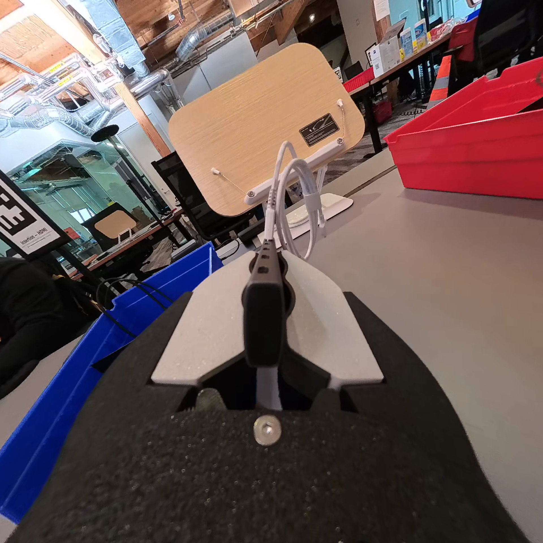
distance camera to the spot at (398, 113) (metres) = 4.15
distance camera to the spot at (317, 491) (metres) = 0.04
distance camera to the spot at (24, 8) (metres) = 2.54
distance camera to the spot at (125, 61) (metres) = 3.34
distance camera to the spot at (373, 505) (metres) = 0.04
